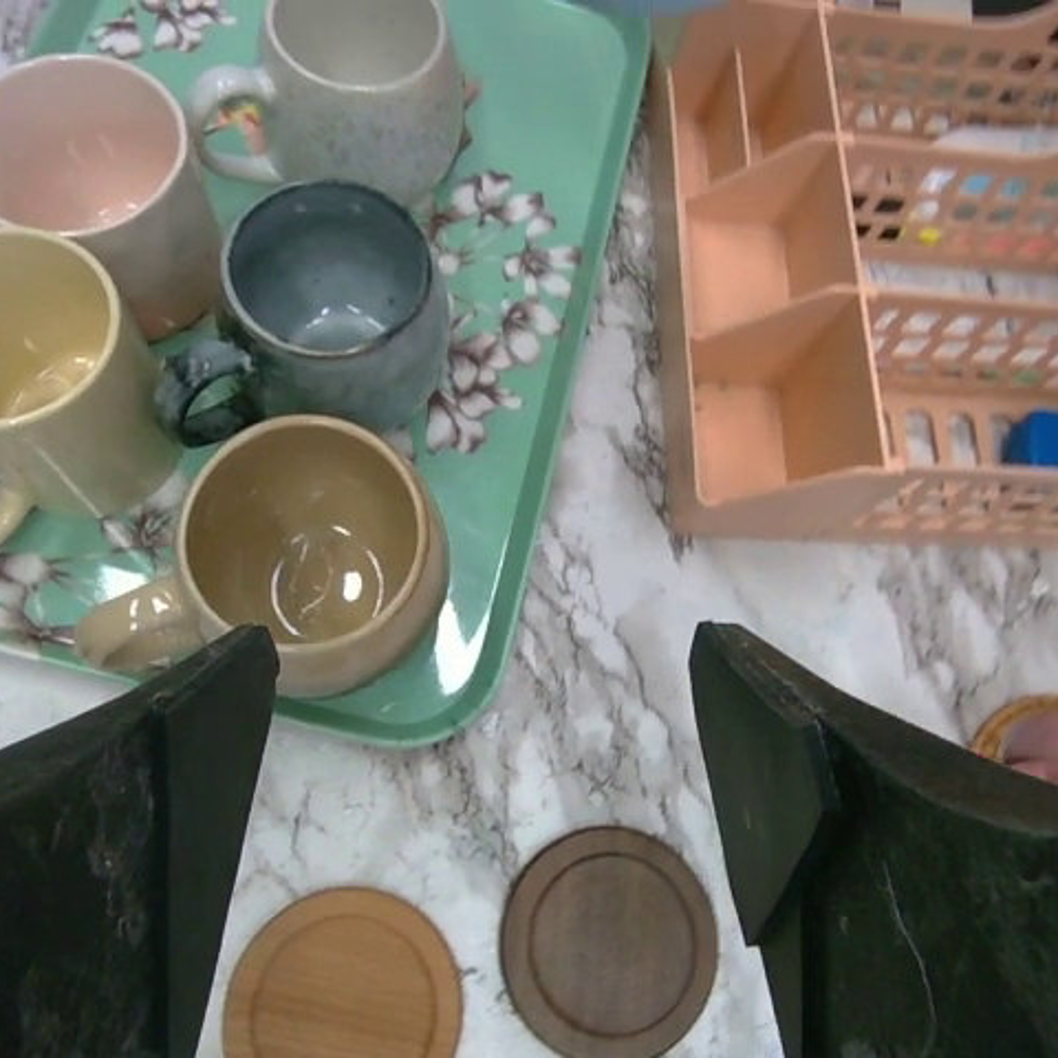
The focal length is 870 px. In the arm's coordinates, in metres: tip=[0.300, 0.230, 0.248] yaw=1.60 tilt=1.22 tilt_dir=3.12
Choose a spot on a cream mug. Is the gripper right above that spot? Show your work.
Cream mug: at (5, 340)
Spot straight below the gripper: (425, 760)
Error right in the picture ≈ -0.171 m
Error up in the picture ≈ 0.156 m
Picture right, in the arm's axes = (cos(yaw), sin(yaw)) = (cos(1.60), sin(1.60)) = (-0.029, 1.000)
Picture up, in the arm's axes = (-sin(yaw), cos(yaw)) = (-1.000, -0.029)
Move = error right × picture right + error up × picture up = -0.171 × (-0.029, 1.000) + 0.156 × (-1.000, -0.029) = (-0.151, -0.176) m
Goal = tip + move = (0.300, 0.230) + (-0.151, -0.176) = (0.149, 0.054) m
Length of the move = √((-0.151)² + (-0.176)²) = 0.232 m
Lined up (within 0.02 m)? 0.232 ≥ 0.02, so no
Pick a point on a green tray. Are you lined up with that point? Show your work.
Green tray: at (554, 71)
Spot straight below the gripper: (425, 760)
Error right in the picture ≈ 0.064 m
Error up in the picture ≈ 0.377 m
Picture right, in the arm's axes = (cos(yaw), sin(yaw)) = (cos(1.60), sin(1.60)) = (-0.029, 1.000)
Picture up, in the arm's axes = (-sin(yaw), cos(yaw)) = (-1.000, -0.029)
Move = error right × picture right + error up × picture up = 0.064 × (-0.029, 1.000) + 0.377 × (-1.000, -0.029) = (-0.379, 0.053) m
Goal = tip + move = (0.300, 0.230) + (-0.379, 0.053) = (-0.079, 0.283) m
Length of the move = √((-0.379)² + 0.053²) = 0.383 m
Lined up (within 0.02 m)? 0.383 ≥ 0.02, so no
